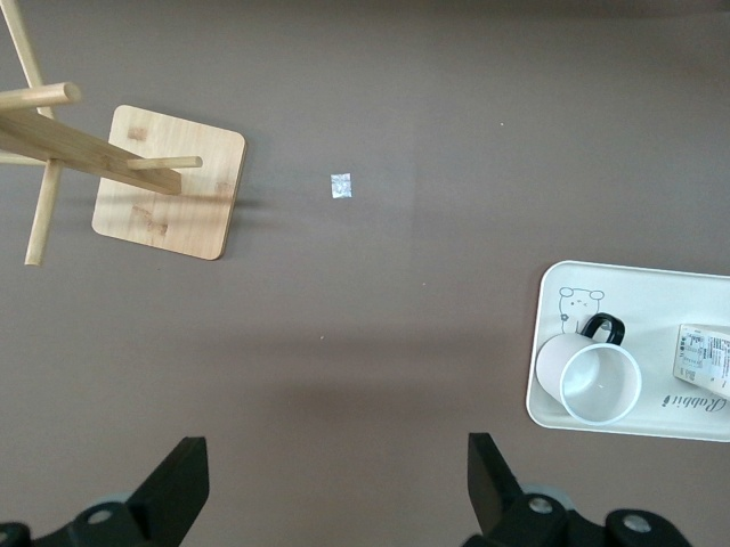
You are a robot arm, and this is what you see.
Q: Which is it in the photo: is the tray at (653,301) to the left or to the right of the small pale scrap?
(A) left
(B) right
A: B
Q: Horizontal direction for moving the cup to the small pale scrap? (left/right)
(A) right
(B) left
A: B
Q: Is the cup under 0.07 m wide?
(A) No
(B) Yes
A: A
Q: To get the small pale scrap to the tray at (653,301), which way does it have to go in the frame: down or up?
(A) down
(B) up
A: A
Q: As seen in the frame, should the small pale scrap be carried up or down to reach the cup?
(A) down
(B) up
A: A
